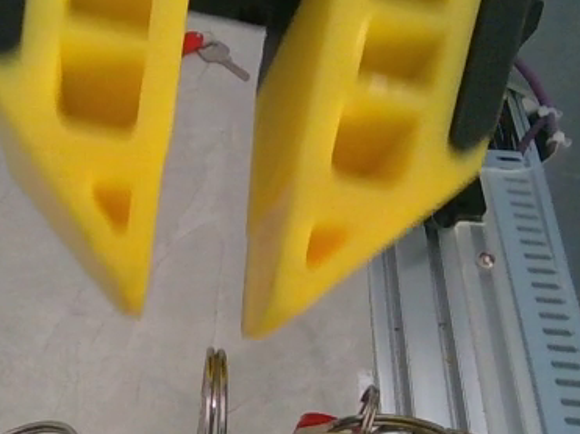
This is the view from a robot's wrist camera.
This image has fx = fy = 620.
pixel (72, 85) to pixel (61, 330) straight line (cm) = 29.0
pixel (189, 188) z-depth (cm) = 41.5
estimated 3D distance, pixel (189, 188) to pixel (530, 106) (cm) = 27.5
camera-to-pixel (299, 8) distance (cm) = 10.5
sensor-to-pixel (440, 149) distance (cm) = 8.5
